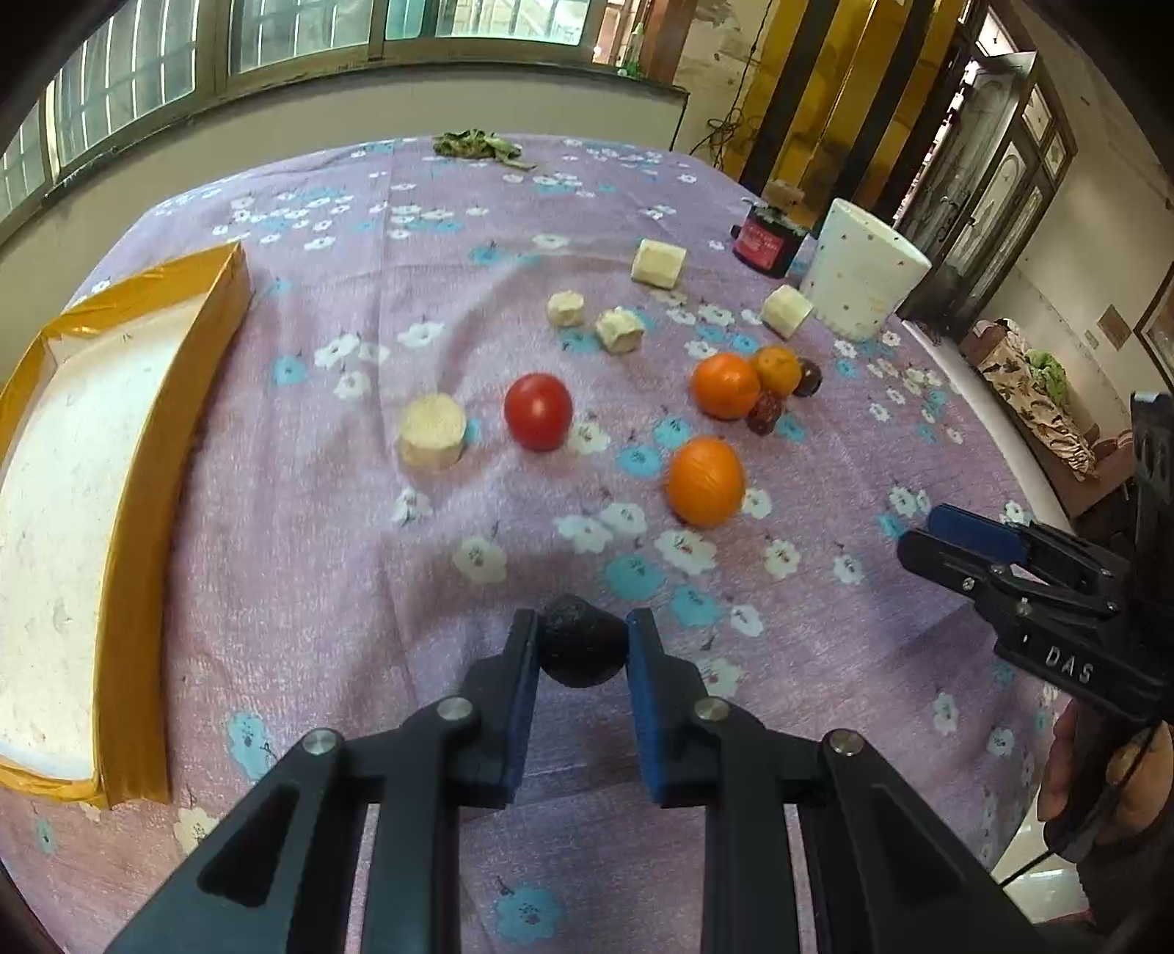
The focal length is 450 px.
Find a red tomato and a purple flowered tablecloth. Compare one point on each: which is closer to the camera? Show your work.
Red tomato: at (537, 409), depth ~ 17.9 cm
Purple flowered tablecloth: at (329, 558), depth ~ 14.9 cm
Compare the depths: 14.9 < 17.9
Closer: purple flowered tablecloth
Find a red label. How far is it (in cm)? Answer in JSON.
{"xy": [767, 243], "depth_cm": 33.0}
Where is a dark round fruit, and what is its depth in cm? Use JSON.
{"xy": [582, 637], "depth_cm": 11.2}
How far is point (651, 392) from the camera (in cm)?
22.9
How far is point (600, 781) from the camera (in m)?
0.127
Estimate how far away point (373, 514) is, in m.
0.162
